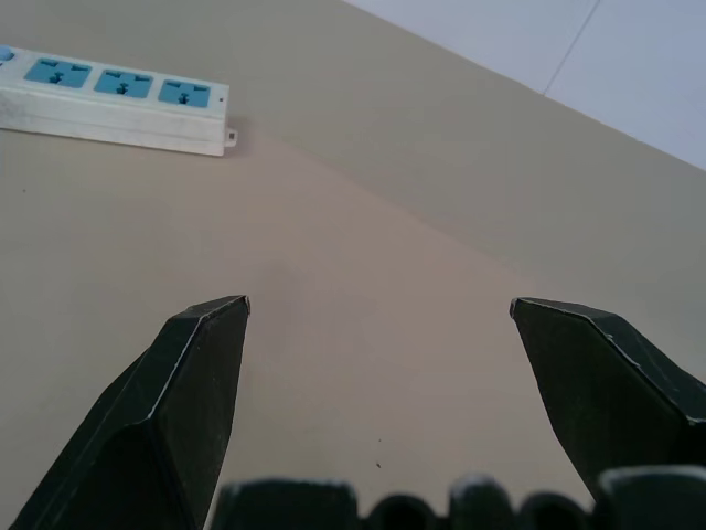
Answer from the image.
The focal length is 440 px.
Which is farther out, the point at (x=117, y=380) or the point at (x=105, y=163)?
The farther one is the point at (x=105, y=163).

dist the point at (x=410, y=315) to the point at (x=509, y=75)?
They're about 0.437 meters apart.

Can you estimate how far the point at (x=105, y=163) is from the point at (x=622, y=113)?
0.564 meters

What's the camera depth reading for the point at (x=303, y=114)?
It's roughly 0.379 meters from the lens.

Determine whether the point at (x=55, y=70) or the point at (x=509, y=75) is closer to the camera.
Closer: the point at (x=55, y=70)

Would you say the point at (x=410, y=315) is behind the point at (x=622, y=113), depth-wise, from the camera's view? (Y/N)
N

